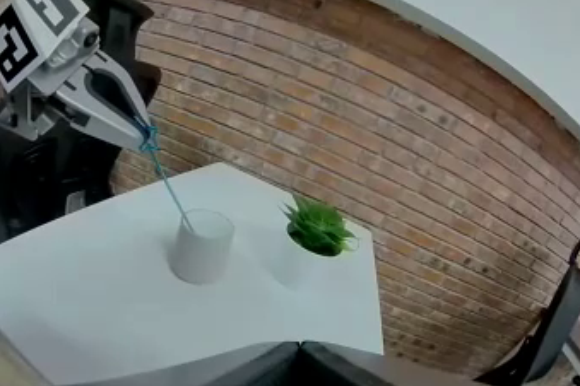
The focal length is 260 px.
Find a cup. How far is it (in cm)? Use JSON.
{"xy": [201, 251], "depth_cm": 36.2}
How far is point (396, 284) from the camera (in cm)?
104.7
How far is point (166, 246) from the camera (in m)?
0.43
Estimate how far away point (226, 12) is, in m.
0.74
